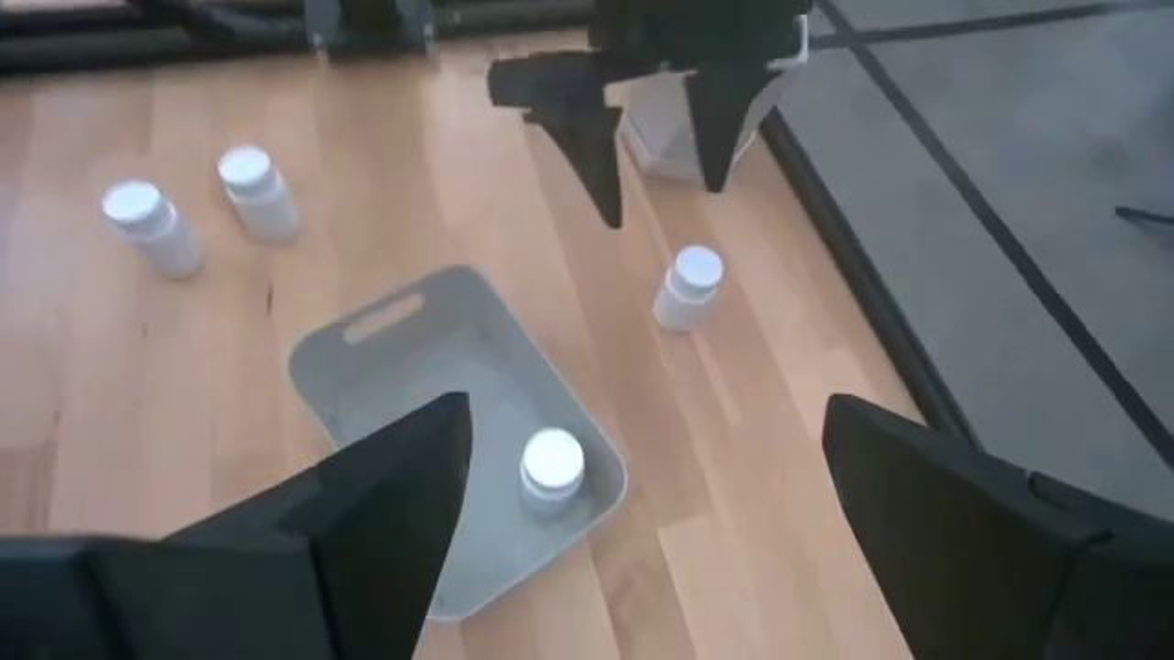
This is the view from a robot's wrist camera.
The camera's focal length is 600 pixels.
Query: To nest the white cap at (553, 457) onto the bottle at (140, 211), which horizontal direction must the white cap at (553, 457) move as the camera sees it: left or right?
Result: left
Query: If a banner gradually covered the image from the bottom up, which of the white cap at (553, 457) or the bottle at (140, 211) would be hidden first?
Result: the white cap
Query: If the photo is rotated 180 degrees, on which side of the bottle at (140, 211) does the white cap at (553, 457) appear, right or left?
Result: left
